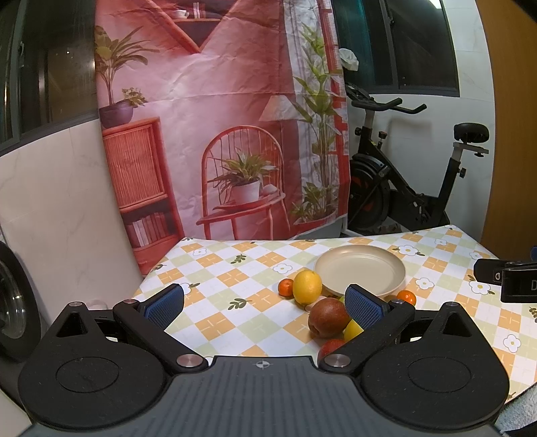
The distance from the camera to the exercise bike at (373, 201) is 57.2 in.
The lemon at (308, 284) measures 2.1 in across.
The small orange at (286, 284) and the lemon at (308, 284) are 2.1 in apart.
